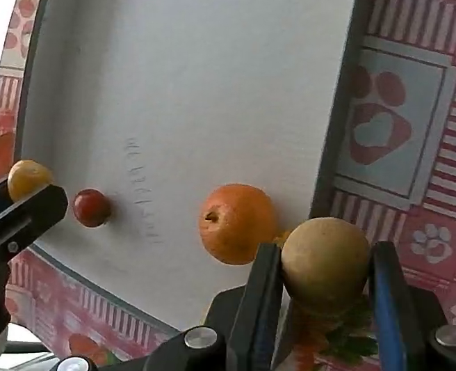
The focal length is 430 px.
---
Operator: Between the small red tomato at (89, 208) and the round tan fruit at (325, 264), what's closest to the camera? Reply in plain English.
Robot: The round tan fruit is nearer.
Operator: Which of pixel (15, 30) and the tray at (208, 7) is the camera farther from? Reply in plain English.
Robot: Pixel (15, 30) is deeper.
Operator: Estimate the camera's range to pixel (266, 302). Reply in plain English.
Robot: The depth is 9.9 cm.
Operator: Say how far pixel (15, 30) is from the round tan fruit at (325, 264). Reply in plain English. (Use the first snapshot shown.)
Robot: I get 29.1 cm.
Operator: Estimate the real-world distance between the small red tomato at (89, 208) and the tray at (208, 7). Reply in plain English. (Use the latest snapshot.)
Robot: It comes to 14.2 cm.
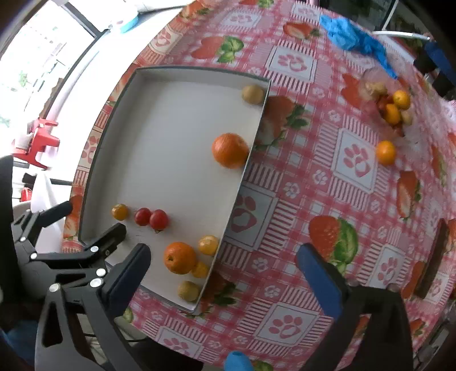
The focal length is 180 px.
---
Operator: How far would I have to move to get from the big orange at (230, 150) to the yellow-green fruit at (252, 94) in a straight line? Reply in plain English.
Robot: 8.5 cm or so.
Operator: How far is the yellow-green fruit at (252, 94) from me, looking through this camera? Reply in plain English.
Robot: The yellow-green fruit at (252, 94) sits about 19.2 cm away.
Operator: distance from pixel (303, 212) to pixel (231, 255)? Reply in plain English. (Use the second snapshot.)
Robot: Looks like 10.2 cm.
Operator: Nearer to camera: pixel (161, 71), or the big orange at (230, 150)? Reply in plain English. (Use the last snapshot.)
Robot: The big orange at (230, 150) is nearer the lens.
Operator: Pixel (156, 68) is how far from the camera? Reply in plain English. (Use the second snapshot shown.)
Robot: Around 20.2 cm.
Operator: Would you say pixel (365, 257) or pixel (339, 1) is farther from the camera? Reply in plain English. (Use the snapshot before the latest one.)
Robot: Probably pixel (339, 1).
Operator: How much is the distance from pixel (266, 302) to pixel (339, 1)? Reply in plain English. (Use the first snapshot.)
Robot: The distance is about 15.7 cm.
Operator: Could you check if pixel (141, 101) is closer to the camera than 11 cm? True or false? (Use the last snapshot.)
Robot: False.
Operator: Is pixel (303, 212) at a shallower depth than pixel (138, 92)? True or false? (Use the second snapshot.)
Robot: True.
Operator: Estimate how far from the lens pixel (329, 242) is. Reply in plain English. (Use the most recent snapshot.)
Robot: It's roughly 18.7 cm from the lens.
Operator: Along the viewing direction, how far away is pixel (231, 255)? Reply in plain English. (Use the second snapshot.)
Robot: Its depth is about 20.6 cm.
